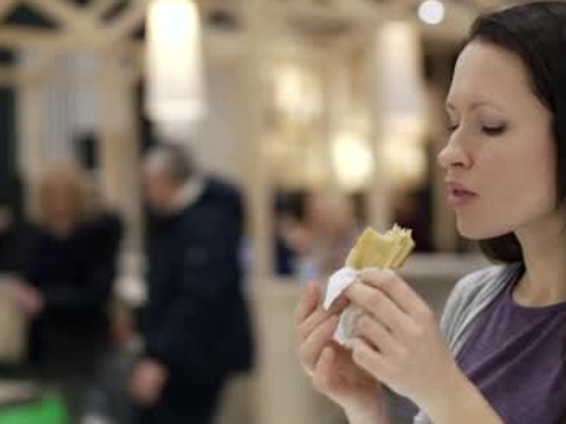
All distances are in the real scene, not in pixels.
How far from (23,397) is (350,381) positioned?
3.46 meters

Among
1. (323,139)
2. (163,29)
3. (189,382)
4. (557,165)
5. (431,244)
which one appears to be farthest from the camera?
(323,139)

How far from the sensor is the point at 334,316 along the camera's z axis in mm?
1337

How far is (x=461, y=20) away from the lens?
6.09 m

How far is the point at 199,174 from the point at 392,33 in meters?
2.07

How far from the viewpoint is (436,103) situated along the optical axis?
34.2ft

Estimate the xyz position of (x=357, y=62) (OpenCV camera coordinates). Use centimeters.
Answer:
(66, -134, 1052)

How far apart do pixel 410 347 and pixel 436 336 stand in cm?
3

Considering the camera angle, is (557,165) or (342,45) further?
(342,45)

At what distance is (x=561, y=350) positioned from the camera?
128 cm

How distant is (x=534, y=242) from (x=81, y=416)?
4143 mm

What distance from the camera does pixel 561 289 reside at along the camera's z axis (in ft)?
4.39

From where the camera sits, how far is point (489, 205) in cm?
128

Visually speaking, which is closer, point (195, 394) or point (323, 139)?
point (195, 394)

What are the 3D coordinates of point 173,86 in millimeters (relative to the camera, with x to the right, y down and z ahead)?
(-480, -552, 5208)

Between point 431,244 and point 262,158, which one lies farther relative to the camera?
point 431,244

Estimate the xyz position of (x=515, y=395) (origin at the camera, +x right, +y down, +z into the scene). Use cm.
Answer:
(26, 20, 130)

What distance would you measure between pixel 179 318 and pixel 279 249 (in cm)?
330

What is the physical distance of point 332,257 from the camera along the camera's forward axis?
21.7ft

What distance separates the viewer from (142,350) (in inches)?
183

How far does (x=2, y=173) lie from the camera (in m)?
11.2

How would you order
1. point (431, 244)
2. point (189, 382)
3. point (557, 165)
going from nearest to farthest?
1. point (557, 165)
2. point (189, 382)
3. point (431, 244)

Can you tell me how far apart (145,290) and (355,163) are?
6.82m
